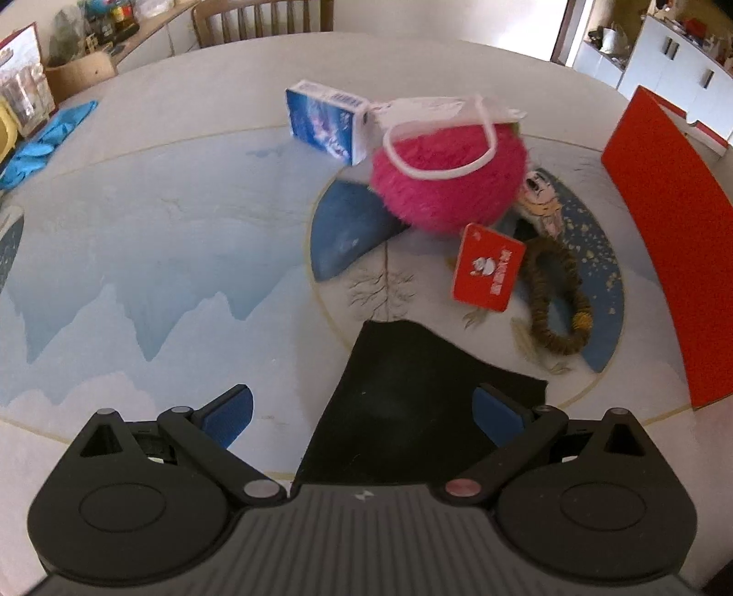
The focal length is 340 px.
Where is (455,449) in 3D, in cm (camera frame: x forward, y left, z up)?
(16.1, -4.8, -7.4)

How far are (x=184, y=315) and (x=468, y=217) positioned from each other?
18.0 centimetres

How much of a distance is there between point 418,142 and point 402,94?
0.205 metres

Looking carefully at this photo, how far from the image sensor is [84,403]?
0.165m

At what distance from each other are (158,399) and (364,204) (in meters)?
0.188

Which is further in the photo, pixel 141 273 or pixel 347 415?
pixel 141 273

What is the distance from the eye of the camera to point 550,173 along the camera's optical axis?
268 mm

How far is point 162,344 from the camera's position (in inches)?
7.34

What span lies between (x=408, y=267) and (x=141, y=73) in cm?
58.8

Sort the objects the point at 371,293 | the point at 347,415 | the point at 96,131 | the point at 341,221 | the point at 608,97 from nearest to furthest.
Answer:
the point at 347,415 < the point at 371,293 < the point at 341,221 < the point at 96,131 < the point at 608,97

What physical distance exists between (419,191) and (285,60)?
35.5cm

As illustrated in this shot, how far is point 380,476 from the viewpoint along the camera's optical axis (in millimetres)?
155

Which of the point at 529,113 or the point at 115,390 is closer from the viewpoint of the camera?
the point at 115,390

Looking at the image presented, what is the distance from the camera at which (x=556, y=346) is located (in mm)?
184

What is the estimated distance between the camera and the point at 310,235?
0.225 metres

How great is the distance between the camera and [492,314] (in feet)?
0.659

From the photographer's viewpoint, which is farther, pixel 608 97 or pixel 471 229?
pixel 608 97

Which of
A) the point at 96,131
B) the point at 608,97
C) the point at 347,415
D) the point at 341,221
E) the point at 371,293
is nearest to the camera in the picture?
the point at 347,415

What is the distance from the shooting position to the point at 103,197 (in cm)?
25.0

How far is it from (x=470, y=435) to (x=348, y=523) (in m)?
0.132

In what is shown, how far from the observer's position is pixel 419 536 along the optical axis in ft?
0.154

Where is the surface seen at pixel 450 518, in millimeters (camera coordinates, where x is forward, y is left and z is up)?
(50, -15, -37)

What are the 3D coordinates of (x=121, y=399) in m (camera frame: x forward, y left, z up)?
(0.169, 0.150, -0.058)
